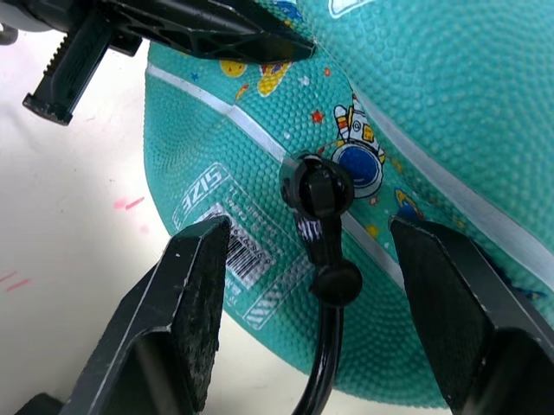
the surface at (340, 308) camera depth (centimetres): 10.2
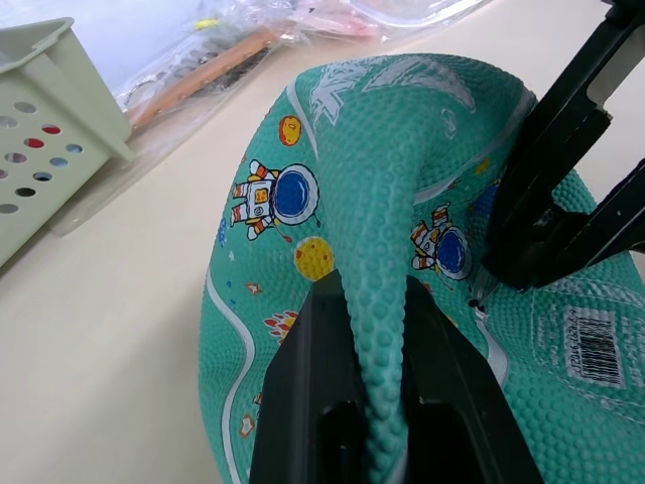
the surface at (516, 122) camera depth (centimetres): 11.5
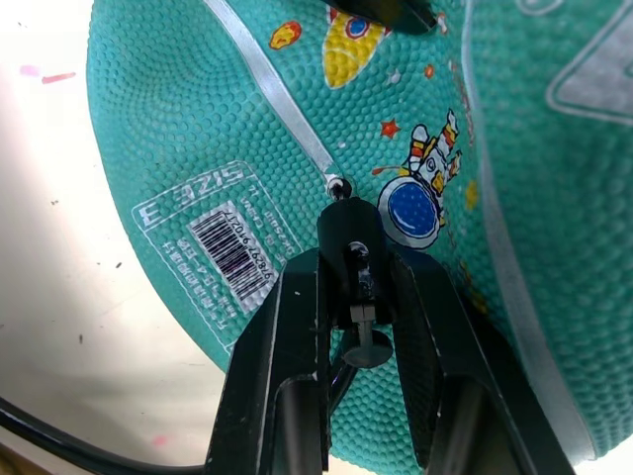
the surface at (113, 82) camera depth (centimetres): 10.1
